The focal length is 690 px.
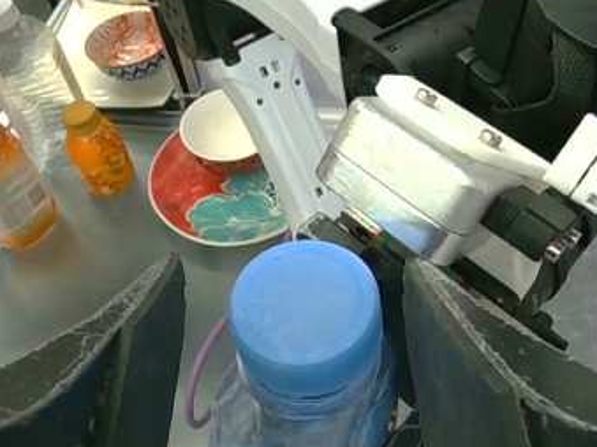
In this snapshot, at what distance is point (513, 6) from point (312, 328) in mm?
147

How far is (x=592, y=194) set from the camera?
150 mm

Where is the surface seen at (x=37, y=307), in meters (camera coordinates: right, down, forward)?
(-0.283, 0.090, 0.754)

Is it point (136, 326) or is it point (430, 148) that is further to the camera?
point (430, 148)

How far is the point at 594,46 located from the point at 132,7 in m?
0.85

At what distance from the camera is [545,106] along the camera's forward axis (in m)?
0.22

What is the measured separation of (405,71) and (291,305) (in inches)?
6.81

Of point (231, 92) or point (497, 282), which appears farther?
point (231, 92)

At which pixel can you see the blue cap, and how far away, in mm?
(307,307), 141 mm

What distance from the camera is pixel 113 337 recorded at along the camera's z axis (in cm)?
10.2

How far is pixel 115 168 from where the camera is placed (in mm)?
810

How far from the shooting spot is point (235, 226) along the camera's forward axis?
76.9 centimetres

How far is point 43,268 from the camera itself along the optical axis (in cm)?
78.4

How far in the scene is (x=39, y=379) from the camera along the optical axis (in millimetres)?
87

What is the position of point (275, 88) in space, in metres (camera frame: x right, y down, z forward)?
(-0.017, -0.103, 0.519)

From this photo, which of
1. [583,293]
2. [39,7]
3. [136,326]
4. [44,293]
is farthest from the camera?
[39,7]

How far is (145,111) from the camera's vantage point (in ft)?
2.93

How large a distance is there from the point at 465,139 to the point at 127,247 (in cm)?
66.8
